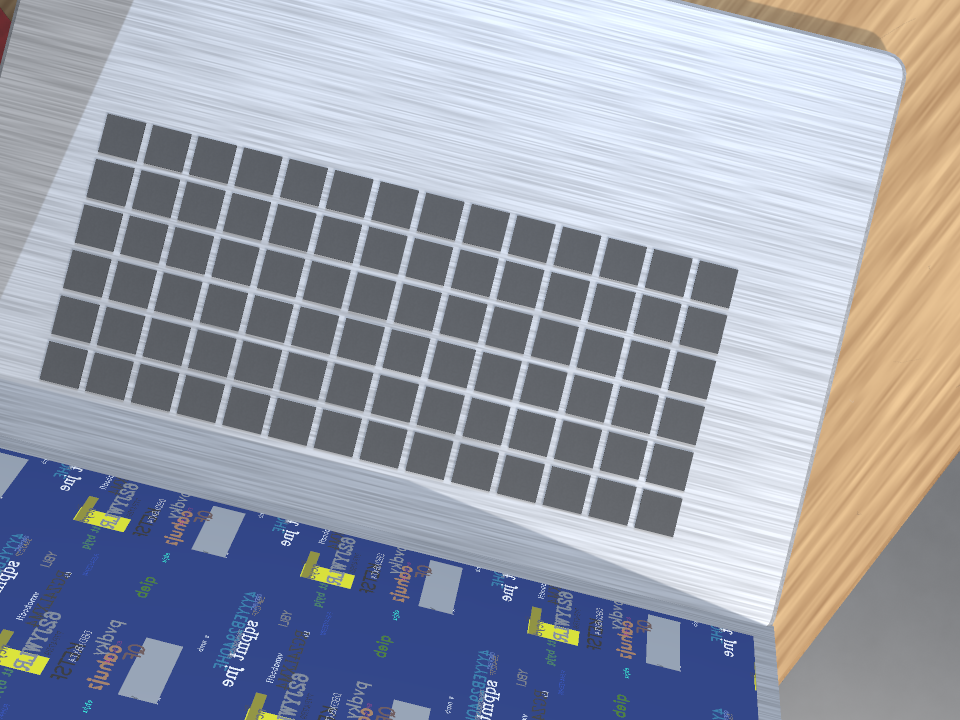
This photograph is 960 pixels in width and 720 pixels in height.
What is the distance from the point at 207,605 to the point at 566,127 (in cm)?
23.8

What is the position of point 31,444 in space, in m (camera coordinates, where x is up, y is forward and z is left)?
(-0.034, 0.654, 0.181)

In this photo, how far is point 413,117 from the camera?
25.92 inches

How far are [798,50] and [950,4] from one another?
0.233 feet

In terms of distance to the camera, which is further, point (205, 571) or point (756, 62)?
point (756, 62)

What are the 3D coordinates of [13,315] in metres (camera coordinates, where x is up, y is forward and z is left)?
(0.018, 0.656, 0.189)

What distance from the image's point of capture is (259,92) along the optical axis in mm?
659

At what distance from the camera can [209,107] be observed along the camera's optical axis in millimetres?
659

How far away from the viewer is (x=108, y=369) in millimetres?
654

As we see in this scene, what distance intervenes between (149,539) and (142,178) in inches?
5.83

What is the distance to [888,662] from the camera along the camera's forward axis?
134.8 cm

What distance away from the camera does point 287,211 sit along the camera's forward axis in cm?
65.6

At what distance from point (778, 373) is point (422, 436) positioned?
0.479 ft

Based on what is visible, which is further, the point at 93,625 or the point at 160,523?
the point at 160,523

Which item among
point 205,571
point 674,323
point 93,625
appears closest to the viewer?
point 93,625

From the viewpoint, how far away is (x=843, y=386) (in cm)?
66.9

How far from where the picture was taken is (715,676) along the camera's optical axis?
2.017 feet

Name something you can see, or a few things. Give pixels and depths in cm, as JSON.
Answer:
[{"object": "laptop", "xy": [416, 352], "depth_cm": 65.5}]
